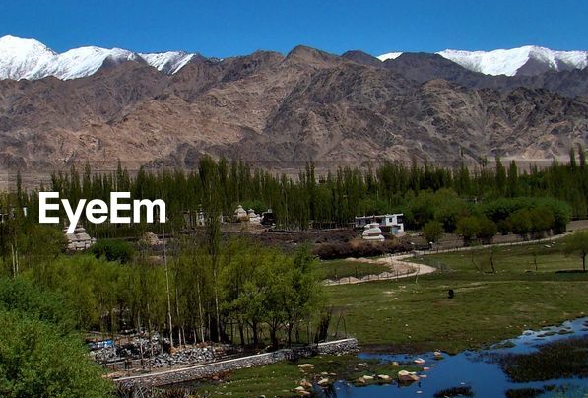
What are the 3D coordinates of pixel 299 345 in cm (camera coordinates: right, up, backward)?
(29, -888, -5076)

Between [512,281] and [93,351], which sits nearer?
[93,351]

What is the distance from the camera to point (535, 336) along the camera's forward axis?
5405cm

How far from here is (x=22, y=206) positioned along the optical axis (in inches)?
2736

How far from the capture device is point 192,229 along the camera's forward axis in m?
67.1

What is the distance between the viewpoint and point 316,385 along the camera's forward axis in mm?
41785

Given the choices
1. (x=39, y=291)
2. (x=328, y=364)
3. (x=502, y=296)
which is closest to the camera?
(x=39, y=291)

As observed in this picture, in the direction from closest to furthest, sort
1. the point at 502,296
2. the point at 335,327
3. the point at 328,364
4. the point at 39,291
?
the point at 39,291, the point at 328,364, the point at 335,327, the point at 502,296

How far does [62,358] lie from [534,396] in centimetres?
2258

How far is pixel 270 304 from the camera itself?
169ft

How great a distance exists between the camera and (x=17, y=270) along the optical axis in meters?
50.9

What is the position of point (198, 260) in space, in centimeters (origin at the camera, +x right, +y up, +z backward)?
(-633, -408, -5459)

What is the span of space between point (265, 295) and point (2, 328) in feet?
93.5

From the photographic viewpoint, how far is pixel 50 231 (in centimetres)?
6715

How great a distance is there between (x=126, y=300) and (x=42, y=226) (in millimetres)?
15841

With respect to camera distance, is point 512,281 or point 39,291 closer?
point 39,291

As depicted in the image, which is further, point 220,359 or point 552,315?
point 552,315

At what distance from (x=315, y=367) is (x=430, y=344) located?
920cm

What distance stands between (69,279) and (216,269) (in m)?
9.87

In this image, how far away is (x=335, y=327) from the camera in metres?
59.0

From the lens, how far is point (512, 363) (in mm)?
46138

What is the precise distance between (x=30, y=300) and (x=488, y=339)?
97.5 ft

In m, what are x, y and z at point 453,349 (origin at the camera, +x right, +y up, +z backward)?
(9.28, -8.89, -50.53)
